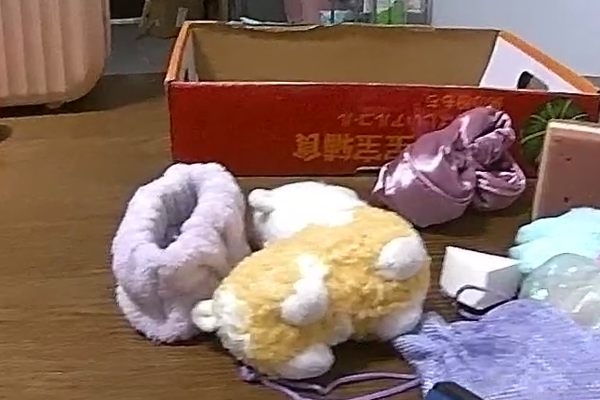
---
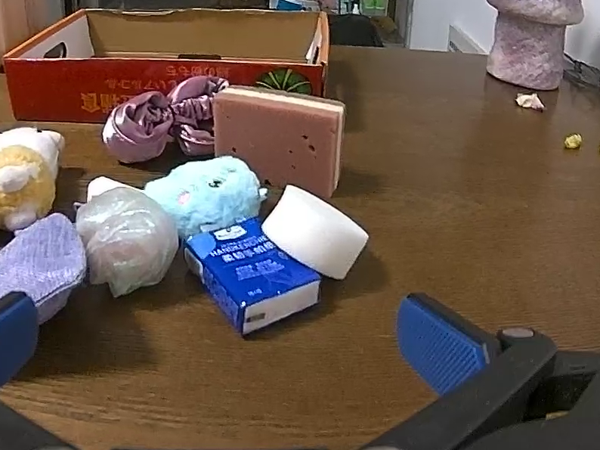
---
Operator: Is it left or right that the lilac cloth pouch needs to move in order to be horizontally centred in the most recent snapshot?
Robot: right
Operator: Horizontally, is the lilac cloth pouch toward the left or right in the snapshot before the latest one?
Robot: right
